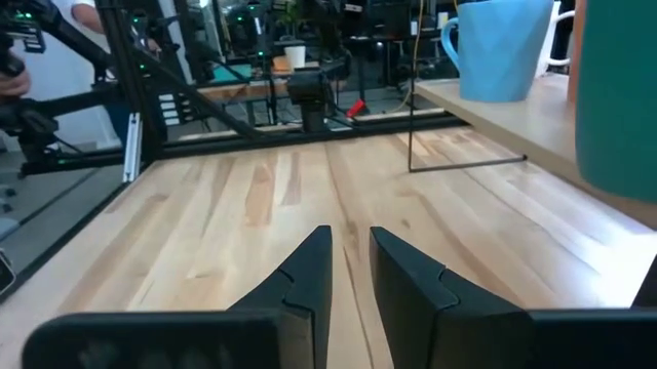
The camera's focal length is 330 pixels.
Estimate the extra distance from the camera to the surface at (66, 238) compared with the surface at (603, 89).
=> Around 11.8 in.
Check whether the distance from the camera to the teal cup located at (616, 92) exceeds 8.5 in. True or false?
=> False.
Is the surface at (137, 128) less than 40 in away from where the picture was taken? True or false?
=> True.
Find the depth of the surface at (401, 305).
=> Around 3.1 in.
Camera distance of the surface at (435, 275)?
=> Around 2.8 in.
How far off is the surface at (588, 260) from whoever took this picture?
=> Around 12.9 in.
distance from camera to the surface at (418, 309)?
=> Around 2.8 in.
